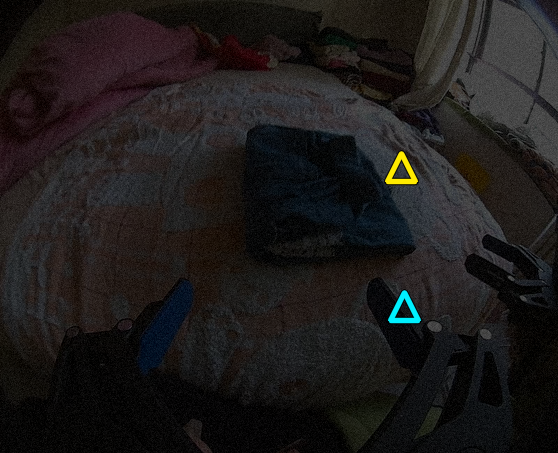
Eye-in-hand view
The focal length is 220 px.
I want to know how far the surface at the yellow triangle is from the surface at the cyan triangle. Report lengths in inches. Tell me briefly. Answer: It comes to 14.6 inches.
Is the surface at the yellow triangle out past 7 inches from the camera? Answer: yes
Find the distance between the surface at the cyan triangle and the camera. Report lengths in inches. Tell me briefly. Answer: About 3.0 inches from the camera.
